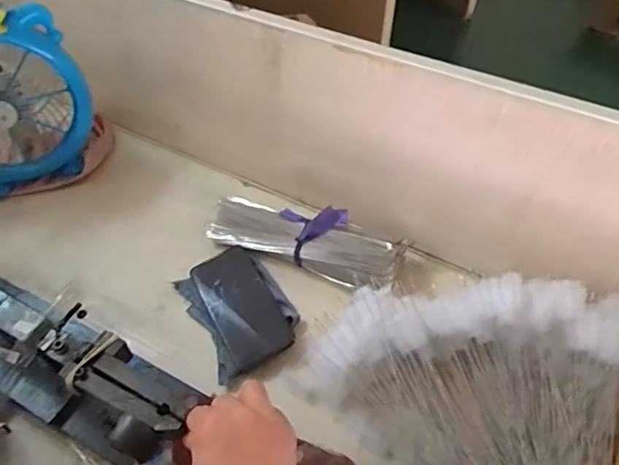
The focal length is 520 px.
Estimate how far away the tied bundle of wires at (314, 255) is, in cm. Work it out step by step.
Opposite edges: (215, 212), (395, 273)
Actual size: about 24.6 cm
Size in pixels = sqrt((395 - 215)^2 + (273 - 212)^2) = 190 px
Distance = focal length * actual size / size in pixels = 520 * 24.6 / 190 = 67.3 cm
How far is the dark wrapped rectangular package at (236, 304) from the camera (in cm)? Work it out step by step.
Opposite edges: (209, 258), (265, 362)
Actual size: about 14.6 cm
Size in pixels = sqrt((265 - 209)^2 + (362 - 258)^2) = 118 px
Distance = focal length * actual size / size in pixels = 520 * 14.6 / 118 = 64.3 cm
